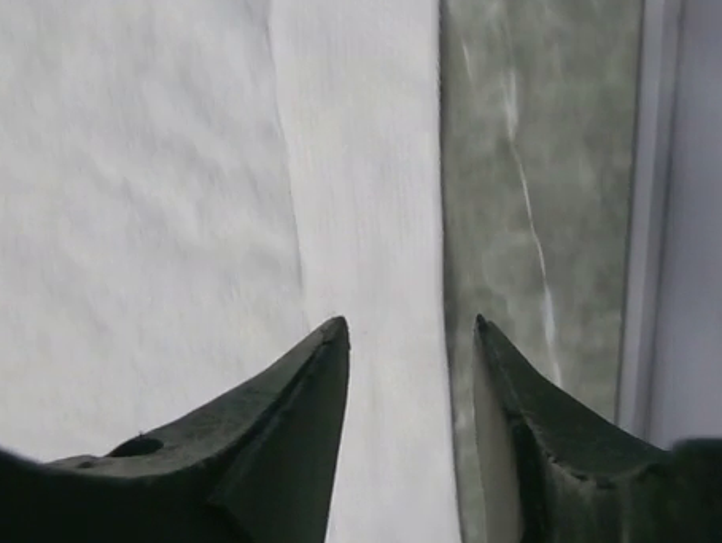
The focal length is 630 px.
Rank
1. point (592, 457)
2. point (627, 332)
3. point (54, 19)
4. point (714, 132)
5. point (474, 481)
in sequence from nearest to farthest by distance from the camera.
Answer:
point (592, 457) → point (714, 132) → point (54, 19) → point (627, 332) → point (474, 481)

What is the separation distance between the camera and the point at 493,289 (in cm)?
31.7

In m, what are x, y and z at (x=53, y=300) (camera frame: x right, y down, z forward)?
(-0.157, 0.014, 0.339)

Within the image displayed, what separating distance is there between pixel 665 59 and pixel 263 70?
0.610 feet

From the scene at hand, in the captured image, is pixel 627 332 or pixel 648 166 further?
pixel 627 332

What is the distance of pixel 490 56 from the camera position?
0.277 metres

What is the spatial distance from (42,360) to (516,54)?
29.0cm

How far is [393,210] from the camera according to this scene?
1.005 feet

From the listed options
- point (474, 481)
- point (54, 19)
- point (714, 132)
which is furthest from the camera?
point (474, 481)

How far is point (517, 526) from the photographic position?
0.243 feet

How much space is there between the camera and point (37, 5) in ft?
0.946

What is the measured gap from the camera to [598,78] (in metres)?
0.276

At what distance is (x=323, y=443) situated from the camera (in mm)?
122

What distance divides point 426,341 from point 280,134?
128 mm

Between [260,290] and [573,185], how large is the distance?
166 millimetres

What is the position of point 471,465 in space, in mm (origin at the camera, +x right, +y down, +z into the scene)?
(64, 111, 355)

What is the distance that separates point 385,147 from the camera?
0.971 ft

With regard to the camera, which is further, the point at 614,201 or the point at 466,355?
the point at 466,355

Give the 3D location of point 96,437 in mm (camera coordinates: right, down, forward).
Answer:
(-146, 92, 367)

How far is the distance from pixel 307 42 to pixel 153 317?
6.35 inches

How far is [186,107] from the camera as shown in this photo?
0.298 m

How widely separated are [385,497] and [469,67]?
243 millimetres

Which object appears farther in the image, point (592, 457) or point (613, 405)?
point (613, 405)
